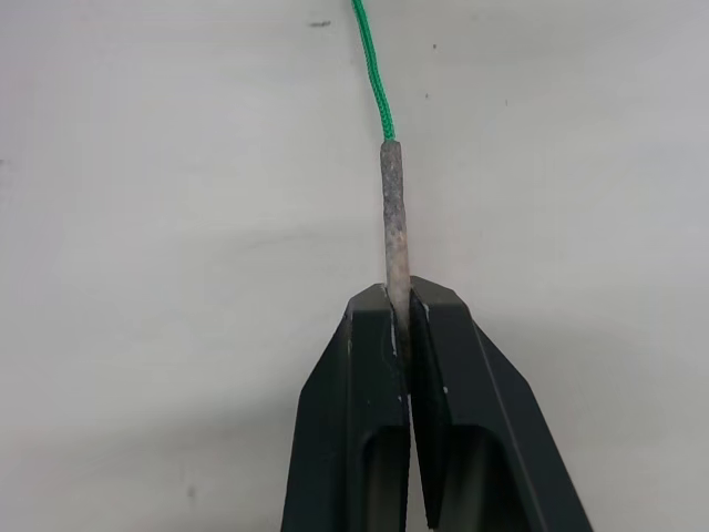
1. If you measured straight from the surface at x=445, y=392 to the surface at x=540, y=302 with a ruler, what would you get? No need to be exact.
about 47 mm
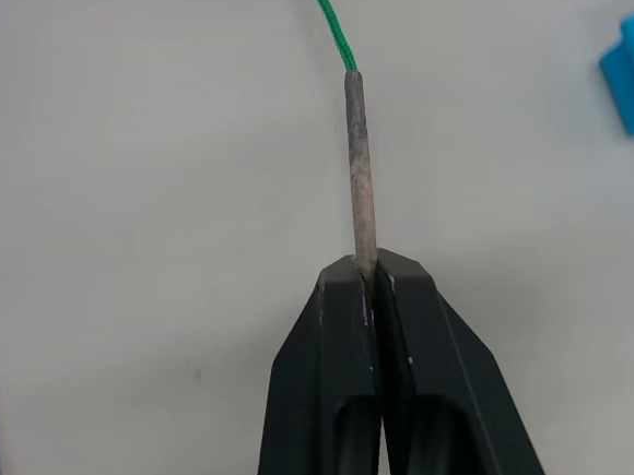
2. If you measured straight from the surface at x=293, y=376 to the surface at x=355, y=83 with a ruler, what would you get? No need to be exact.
about 70 mm
